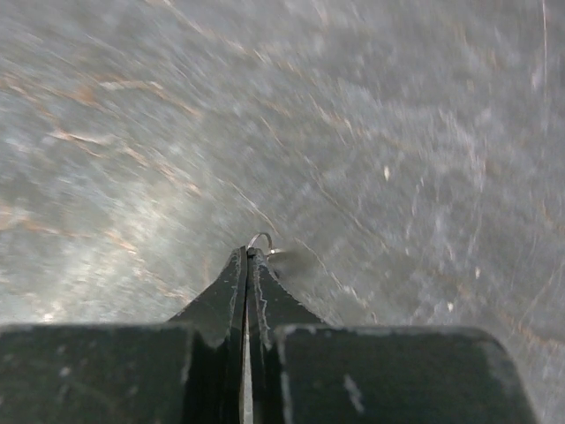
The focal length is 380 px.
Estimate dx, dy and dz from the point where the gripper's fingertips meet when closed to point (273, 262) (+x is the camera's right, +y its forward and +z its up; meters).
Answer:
(0.009, 0.058, -0.010)

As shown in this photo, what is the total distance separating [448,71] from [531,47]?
53mm

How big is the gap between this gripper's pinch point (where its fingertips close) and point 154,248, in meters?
0.08

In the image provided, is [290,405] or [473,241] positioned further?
[473,241]

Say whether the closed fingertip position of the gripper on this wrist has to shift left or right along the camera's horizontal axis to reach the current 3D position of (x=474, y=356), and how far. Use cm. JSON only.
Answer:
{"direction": "right", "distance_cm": 3.0}

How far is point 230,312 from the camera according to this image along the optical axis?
84mm

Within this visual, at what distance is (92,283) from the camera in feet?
0.65

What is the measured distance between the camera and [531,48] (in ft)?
0.79

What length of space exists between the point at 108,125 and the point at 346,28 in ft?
0.50

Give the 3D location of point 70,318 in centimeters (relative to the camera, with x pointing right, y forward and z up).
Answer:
(-11.3, 19.3, -5.7)

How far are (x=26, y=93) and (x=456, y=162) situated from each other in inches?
9.94

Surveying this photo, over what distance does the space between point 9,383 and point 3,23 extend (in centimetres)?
27.0

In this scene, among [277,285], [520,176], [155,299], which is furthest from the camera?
[520,176]

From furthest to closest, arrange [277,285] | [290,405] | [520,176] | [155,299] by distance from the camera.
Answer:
[520,176], [155,299], [277,285], [290,405]

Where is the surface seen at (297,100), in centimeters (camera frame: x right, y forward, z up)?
(0.8, 22.3, 6.5)

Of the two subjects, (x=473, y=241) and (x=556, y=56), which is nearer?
(x=473, y=241)

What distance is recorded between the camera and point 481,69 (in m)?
0.23

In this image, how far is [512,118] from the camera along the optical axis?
232 millimetres

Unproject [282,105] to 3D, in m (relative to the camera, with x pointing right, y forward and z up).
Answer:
(-0.001, 0.222, 0.062)

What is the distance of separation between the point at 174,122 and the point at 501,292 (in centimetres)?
20.4

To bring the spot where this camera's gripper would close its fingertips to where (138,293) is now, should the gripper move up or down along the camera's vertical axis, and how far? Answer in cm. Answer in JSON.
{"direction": "down", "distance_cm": 2.7}

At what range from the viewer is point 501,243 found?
0.22m

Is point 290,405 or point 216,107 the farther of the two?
point 216,107

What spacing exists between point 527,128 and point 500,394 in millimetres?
244

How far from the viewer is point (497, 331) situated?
8.33 inches

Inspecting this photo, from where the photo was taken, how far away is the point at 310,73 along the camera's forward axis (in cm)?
22.6

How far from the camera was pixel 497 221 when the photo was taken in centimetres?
22.1
